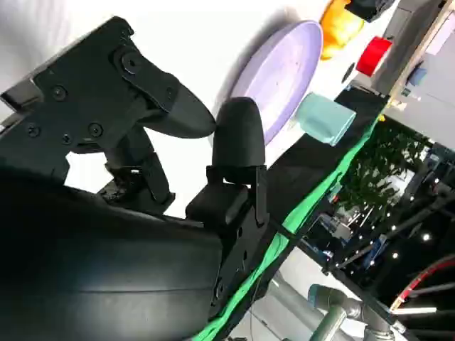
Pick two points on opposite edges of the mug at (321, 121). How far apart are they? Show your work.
True size ≈ 8.3 cm
Edges: (313, 138), (332, 101)
Size in pixels = sqrt((332 - 313)^2 + (138 - 101)^2) = 42 px
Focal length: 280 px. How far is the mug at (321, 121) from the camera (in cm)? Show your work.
Depth = focal length * true size / size in pixels = 280 * 8.3 / 42 = 55.3 cm
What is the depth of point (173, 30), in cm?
19.5
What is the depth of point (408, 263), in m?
4.397
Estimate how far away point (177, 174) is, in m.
0.323
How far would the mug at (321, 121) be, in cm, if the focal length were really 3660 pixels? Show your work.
Depth = focal length * true size / size in pixels = 3660 * 8.3 / 42 = 723.3 cm
